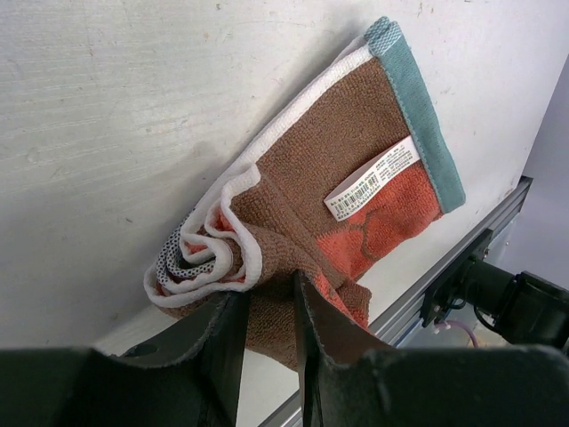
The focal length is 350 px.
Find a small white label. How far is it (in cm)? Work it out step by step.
Position in the image: (356, 190)
Edges: (331, 212), (412, 143)
Apparent size = sqrt((412 - 331)^2 + (212 - 143)^2) = 106 px
Actual size ≈ 5.8 cm
Distance = focal length * actual size / apparent size = 350 * 5.8 / 106 = 19.2 cm
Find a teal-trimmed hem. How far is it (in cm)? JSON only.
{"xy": [388, 46], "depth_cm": 15.5}
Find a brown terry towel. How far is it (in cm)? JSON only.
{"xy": [263, 224], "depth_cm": 14.3}
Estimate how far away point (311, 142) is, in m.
0.159
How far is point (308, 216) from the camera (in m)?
0.174
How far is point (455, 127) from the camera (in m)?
0.300
